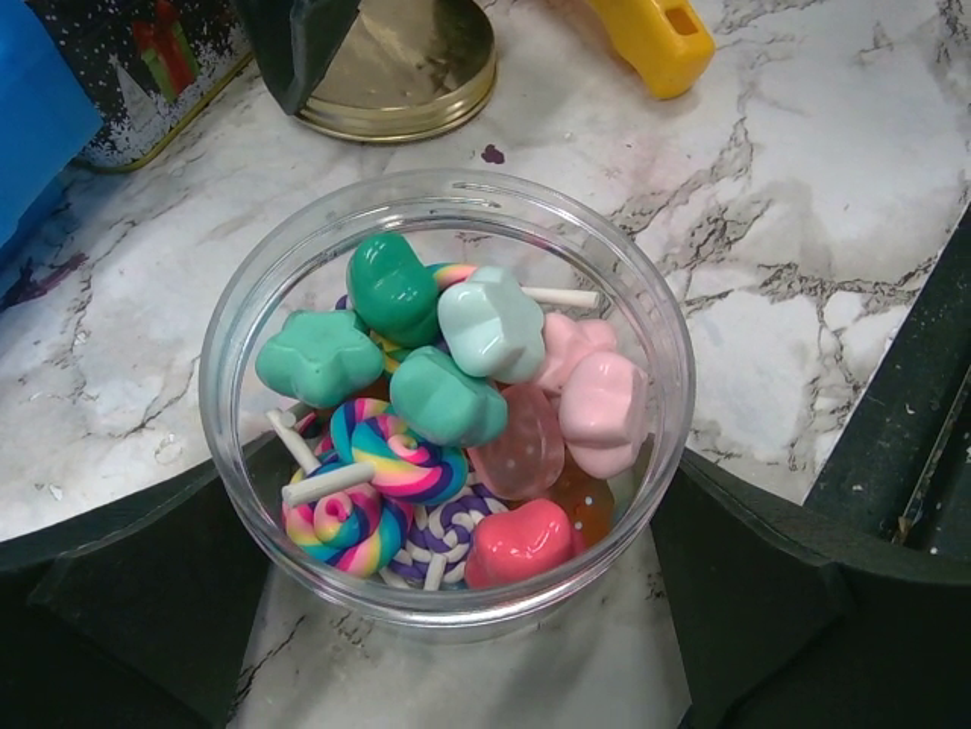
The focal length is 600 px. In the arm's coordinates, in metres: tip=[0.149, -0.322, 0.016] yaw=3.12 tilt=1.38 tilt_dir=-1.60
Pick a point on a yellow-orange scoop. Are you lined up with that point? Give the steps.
Yellow-orange scoop: at (659, 37)
Spot straight below the gripper: (463, 447)
Offset right in the image ≈ 0.065 m
Offset up in the image ≈ 0.147 m
Image right, in the arm's axes = (cos(yaw), sin(yaw)) = (cos(3.12), sin(3.12)) = (-1.000, 0.022)
Image up, in the arm's axes = (-sin(yaw), cos(yaw)) = (-0.022, -1.000)
Move = offset right · image right + offset up · image up = 0.065 · (-1.000, 0.022) + 0.147 · (-0.022, -1.000) = (-0.068, -0.146) m
Target = tip + move = (0.149, -0.322) + (-0.068, -0.146) = (0.081, -0.468) m
Distance to move = √((-0.068)² + (-0.146)²) = 0.161 m
Lined up (within 0.02 m)? 0.161 ≥ 0.02, so no
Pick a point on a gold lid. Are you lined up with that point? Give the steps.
Gold lid: at (410, 76)
Spot straight below the gripper: (463, 447)
Offset right in the image ≈ -0.021 m
Offset up in the image ≈ 0.131 m
Image right, in the arm's axes = (cos(yaw), sin(yaw)) = (cos(3.12), sin(3.12)) = (-1.000, 0.022)
Image up, in the arm's axes = (-sin(yaw), cos(yaw)) = (-0.022, -1.000)
Move = offset right · image right + offset up · image up = -0.021 · (-1.000, 0.022) + 0.131 · (-0.022, -1.000) = (0.018, -0.131) m
Target = tip + move = (0.149, -0.322) + (0.018, -0.131) = (0.167, -0.453) m
Distance to move = √(0.018² + (-0.131)²) = 0.132 m
Lined up (within 0.02 m)? 0.132 ≥ 0.02, so no
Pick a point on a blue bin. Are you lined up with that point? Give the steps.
Blue bin: at (49, 120)
Spot straight below the gripper: (463, 447)
Offset right in the image ≈ -0.112 m
Offset up in the image ≈ 0.079 m
Image right, in the arm's axes = (cos(yaw), sin(yaw)) = (cos(3.12), sin(3.12)) = (-1.000, 0.022)
Image up, in the arm's axes = (-sin(yaw), cos(yaw)) = (-0.022, -1.000)
Move = offset right · image right + offset up · image up = -0.112 · (-1.000, 0.022) + 0.079 · (-0.022, -1.000) = (0.110, -0.081) m
Target = tip + move = (0.149, -0.322) + (0.110, -0.081) = (0.259, -0.403) m
Distance to move = √(0.110² + (-0.081)²) = 0.137 m
Lined up (within 0.02 m)? 0.137 ≥ 0.02, so no
